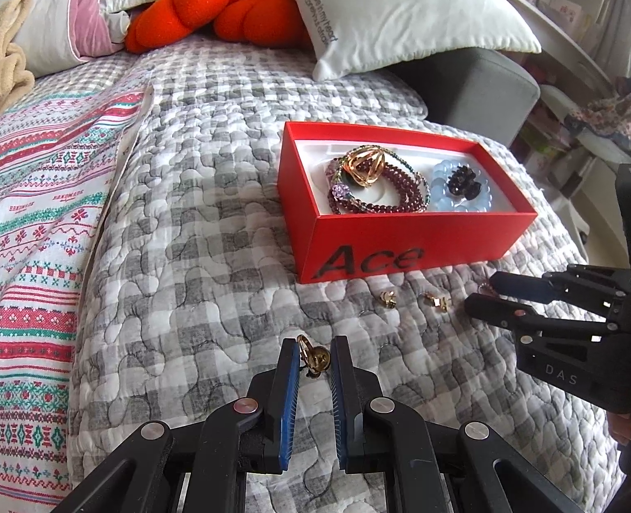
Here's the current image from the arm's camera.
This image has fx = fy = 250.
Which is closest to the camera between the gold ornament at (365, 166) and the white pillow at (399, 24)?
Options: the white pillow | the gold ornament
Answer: the gold ornament
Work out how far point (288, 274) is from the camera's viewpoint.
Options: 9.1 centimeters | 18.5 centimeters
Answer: 18.5 centimeters
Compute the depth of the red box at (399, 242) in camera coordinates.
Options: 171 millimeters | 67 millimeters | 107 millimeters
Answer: 171 millimeters
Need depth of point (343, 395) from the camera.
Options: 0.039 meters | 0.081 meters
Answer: 0.081 meters
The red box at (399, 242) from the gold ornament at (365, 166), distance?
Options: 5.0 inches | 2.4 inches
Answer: 2.4 inches
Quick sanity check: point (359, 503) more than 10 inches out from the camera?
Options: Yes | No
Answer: No
